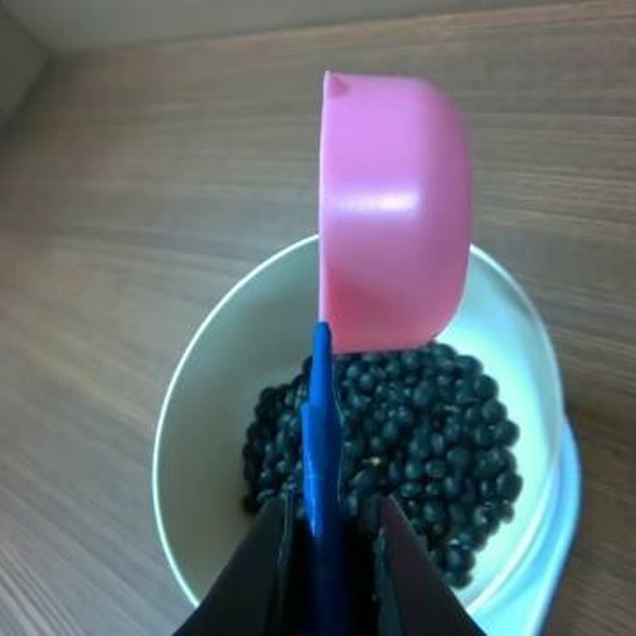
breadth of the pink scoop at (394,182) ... 3.6 cm.
